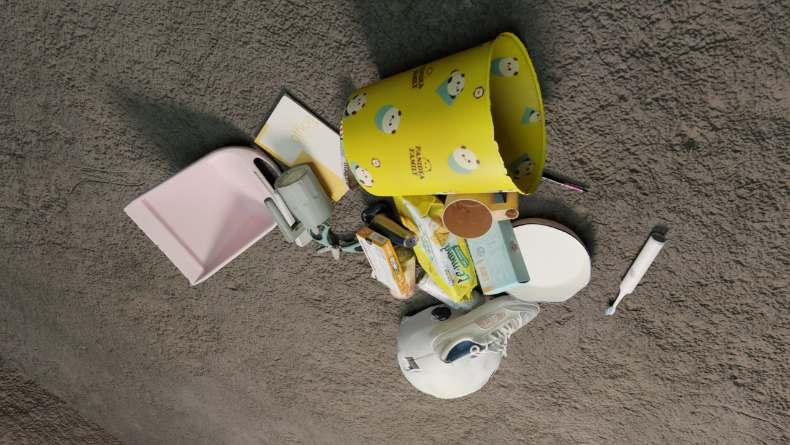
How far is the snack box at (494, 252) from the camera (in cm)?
102.8
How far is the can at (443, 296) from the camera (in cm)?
120.8
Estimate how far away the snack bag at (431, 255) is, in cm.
106.8
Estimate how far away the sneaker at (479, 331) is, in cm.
116.3
